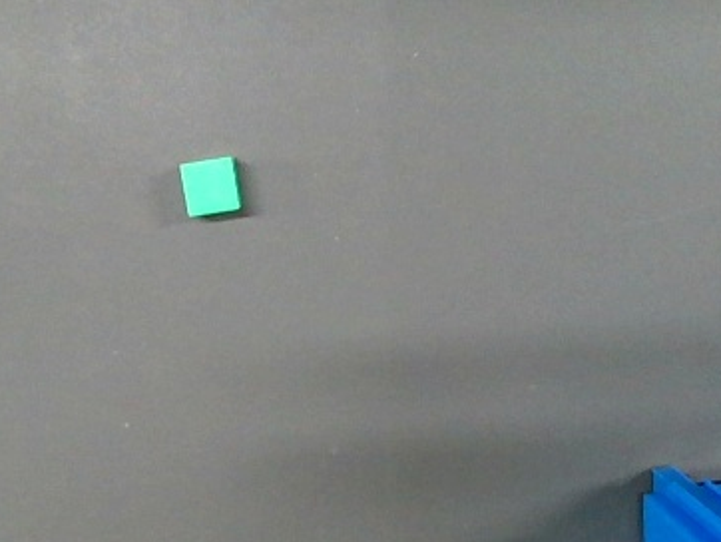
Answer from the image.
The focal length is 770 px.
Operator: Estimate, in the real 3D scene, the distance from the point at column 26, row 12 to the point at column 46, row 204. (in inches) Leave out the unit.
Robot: 5
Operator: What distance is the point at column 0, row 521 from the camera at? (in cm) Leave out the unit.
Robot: 57
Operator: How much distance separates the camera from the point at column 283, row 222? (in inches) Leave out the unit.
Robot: 22
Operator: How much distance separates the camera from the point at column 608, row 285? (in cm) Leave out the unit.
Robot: 59
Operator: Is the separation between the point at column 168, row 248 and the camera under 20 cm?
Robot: no
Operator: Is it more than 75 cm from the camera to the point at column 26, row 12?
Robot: no
